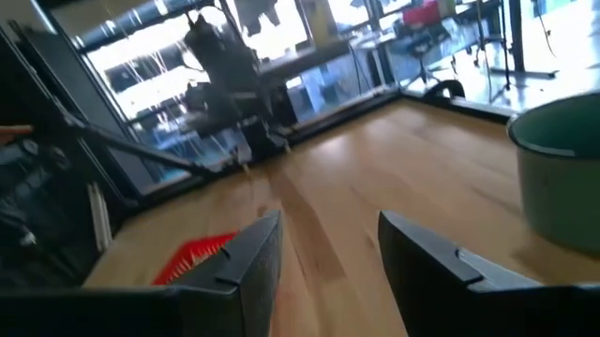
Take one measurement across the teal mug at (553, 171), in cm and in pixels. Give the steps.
Real size ≈ 12.5 cm
Opposite edges: (553, 102), (553, 241)
Apparent size = 241 - 102 = 139 px
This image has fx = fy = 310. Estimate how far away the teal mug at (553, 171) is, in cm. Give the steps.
Distance = focal length * real size / apparent size = 310 * 12.5 / 139 = 27.9 cm
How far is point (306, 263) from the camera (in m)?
0.355
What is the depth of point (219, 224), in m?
0.512
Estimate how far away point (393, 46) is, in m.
2.106
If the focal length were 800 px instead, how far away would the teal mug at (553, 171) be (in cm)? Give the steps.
Distance = focal length * real size / apparent size = 800 * 12.5 / 139 = 71.9 cm
